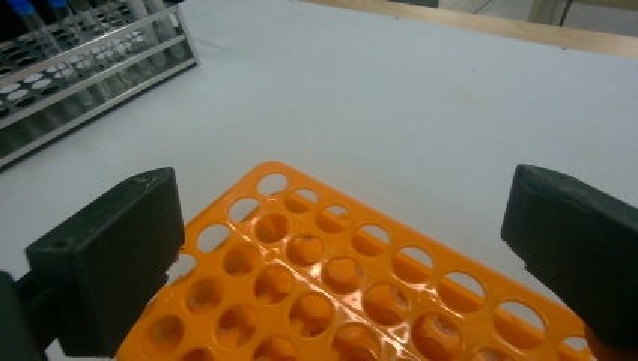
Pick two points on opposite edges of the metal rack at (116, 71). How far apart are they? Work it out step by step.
Actual span ≈ 10.9 cm
Edge pixels: (57, 24), (103, 112)
Span in the image = √((103 - 57)² + (112 - 24)²) = 99 px
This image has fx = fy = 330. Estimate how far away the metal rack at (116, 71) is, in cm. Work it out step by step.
Distance from the camera = focal length × actual span / span in the image = 330 × 10.9 / 99 = 36.3 cm
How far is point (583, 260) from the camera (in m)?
0.067
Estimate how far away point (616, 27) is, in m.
1.545
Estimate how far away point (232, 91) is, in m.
0.363
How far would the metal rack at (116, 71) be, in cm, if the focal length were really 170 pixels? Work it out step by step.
Distance from the camera = focal length × actual span / span in the image = 170 × 10.9 / 99 = 18.7 cm
